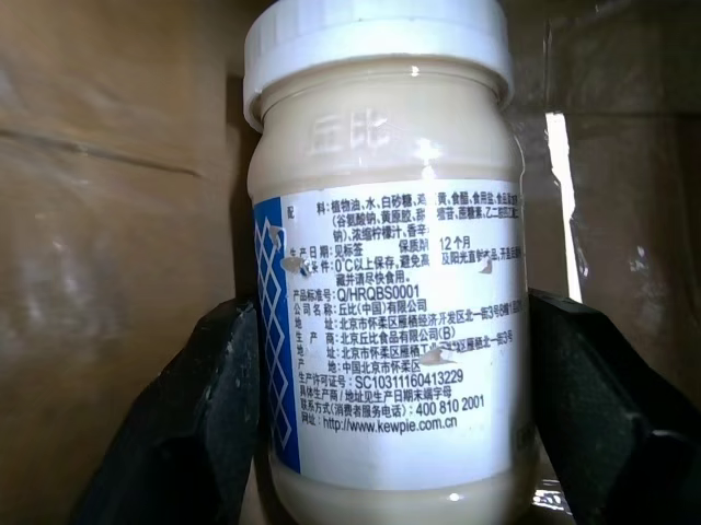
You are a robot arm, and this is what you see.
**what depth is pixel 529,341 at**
84 millimetres.

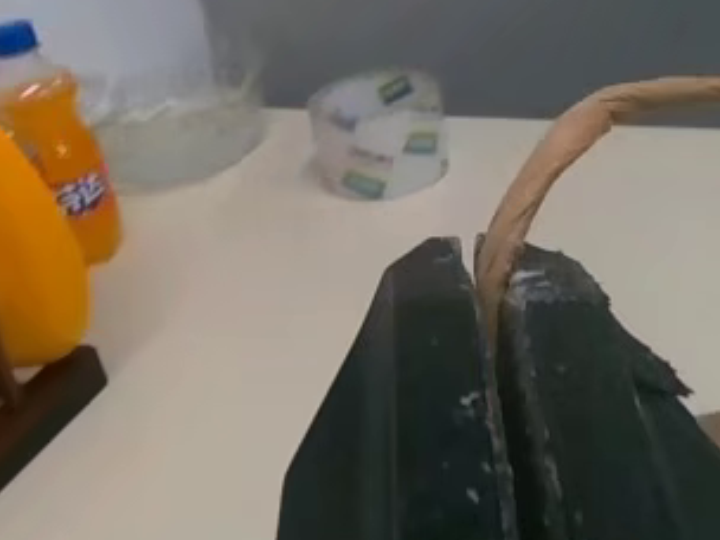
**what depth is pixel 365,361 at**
77 millimetres.

